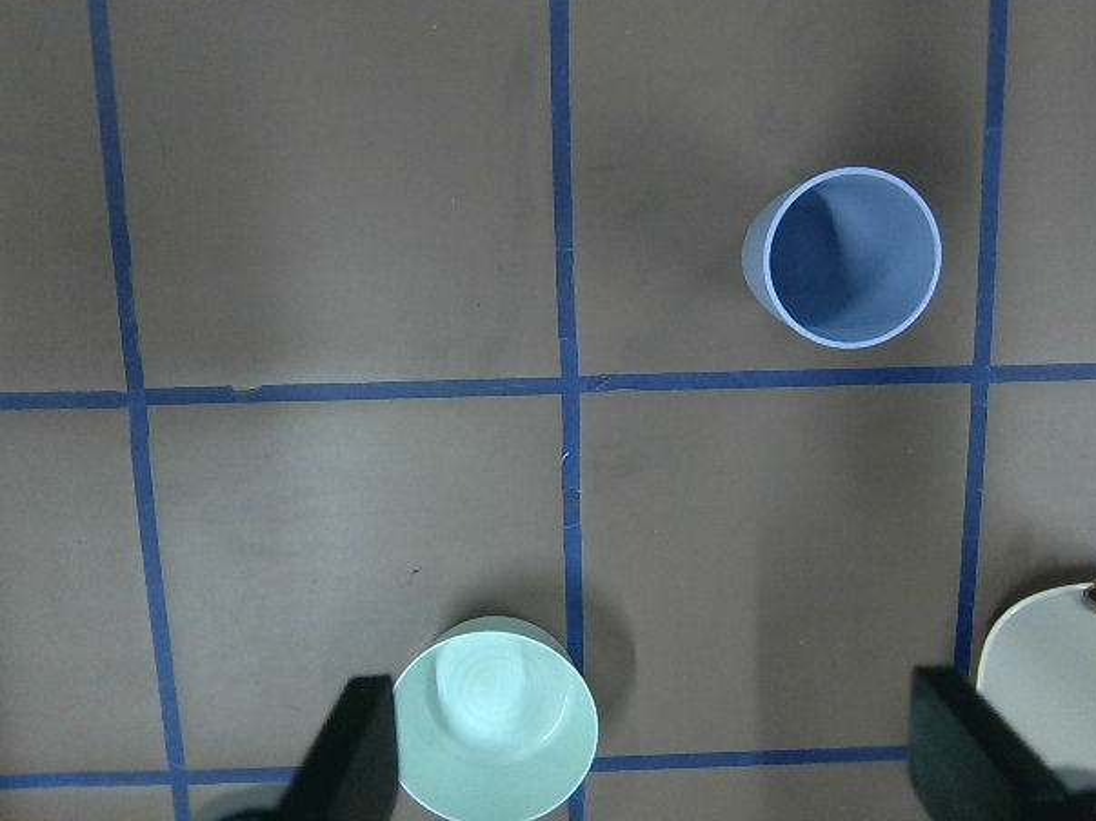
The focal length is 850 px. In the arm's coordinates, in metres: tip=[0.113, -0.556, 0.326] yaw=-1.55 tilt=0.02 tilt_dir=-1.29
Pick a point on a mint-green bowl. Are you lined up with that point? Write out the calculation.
Mint-green bowl: pixel (495, 707)
Where the gripper would land: (594, 426)
Gap right in the image ≈ -0.064 m
Gap up in the image ≈ -0.173 m
Image right, in the arm's axes = (cos(yaw), sin(yaw)) = (cos(-1.55), sin(-1.55)) = (0.021, -1.000)
Image up, in the arm's axes = (-sin(yaw), cos(yaw)) = (1.000, 0.021)
Move = gap right × image right + gap up × image up = -0.064 × (0.021, -1.000) + (-0.173) × (1.000, 0.021) = (-0.174, 0.060) m
Target = tip + move = (0.113, -0.556) + (-0.174, 0.060) = (-0.061, -0.496) m
Distance to move = √((-0.174)² + 0.060²) = 0.184 m
Lined up (within 0.02 m)? 0.184 ≥ 0.02, so no
